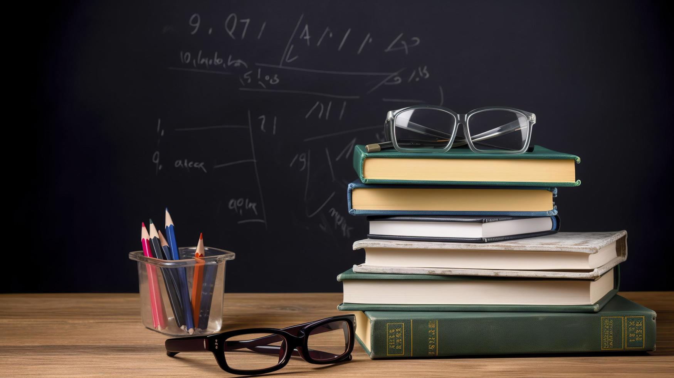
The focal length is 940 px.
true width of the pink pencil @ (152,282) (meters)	0.008
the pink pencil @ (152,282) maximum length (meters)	0.106
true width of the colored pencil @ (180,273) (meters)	0.008
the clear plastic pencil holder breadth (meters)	0.084
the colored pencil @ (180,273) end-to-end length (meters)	0.122
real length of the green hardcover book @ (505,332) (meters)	0.265
